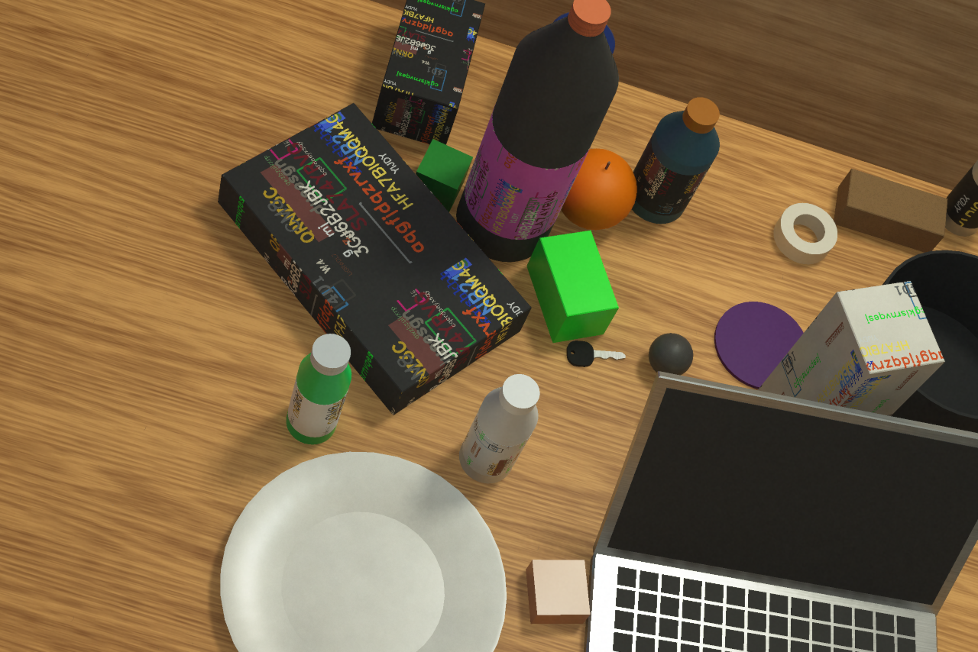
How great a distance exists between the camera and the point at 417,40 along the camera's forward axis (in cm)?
152.9

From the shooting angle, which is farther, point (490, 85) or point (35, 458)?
point (490, 85)

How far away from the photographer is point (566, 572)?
53.46 inches

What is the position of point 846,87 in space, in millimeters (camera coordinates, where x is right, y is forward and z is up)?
(411, 1911, 275)

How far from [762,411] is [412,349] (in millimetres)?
300

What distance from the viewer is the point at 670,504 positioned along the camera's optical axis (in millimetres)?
1353

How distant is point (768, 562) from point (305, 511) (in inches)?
15.27

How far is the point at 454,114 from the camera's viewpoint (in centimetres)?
151.2

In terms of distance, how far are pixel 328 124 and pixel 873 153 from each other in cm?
79.3

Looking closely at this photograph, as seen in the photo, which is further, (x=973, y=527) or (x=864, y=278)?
(x=864, y=278)

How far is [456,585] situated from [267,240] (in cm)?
34.1

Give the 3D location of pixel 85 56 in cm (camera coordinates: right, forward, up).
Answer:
(-36.9, 152.3, 24.7)

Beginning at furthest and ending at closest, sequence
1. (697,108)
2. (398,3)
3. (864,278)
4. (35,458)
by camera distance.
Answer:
(398,3), (864,278), (697,108), (35,458)

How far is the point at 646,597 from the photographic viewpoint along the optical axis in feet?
4.507

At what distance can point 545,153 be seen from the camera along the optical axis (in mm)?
1363

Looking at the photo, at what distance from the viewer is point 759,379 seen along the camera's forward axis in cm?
150.9

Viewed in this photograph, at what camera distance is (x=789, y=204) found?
1.616 metres
